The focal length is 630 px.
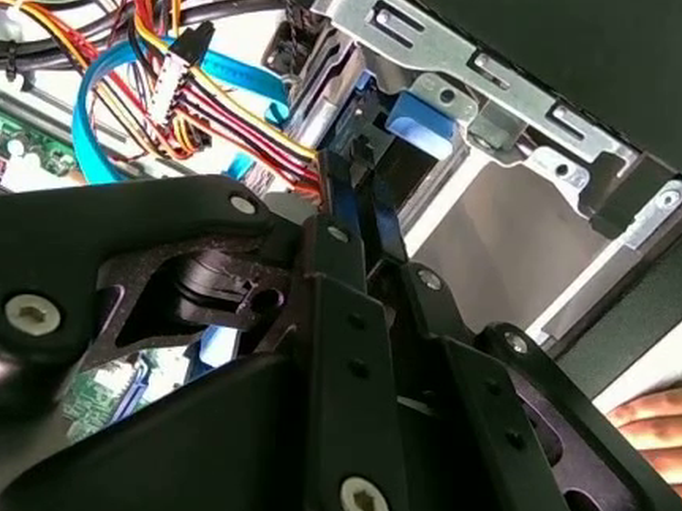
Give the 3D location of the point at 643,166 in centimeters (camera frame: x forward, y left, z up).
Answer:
(15.0, -7.1, 2.1)

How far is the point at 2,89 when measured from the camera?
294 mm

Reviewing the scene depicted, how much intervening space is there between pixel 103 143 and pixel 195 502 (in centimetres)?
27.9

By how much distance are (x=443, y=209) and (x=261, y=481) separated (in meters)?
0.113

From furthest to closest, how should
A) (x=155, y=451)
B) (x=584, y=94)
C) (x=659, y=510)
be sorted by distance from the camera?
(x=584, y=94) > (x=659, y=510) > (x=155, y=451)

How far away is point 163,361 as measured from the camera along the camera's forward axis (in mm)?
373

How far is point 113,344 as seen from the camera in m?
0.101

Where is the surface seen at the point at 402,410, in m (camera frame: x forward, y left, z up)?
(0.093, -0.009, -0.023)

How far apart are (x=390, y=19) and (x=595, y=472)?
0.094 meters

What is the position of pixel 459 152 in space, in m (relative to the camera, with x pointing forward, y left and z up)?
(0.164, -0.031, 0.027)

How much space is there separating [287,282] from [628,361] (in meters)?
0.108

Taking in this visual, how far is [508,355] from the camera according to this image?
11.8 cm

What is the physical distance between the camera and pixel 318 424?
72 mm

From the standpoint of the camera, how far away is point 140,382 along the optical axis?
378mm

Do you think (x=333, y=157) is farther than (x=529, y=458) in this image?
Yes

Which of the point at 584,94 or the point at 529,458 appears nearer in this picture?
the point at 529,458

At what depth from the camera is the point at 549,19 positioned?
12.8cm

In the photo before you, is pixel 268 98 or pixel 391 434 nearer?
pixel 391 434

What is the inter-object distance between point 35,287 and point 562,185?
0.437 feet

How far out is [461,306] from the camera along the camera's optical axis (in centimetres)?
26.5

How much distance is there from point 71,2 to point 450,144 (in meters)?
0.204

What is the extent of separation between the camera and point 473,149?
0.161 metres

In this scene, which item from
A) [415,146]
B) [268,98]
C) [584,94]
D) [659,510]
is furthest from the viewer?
[268,98]
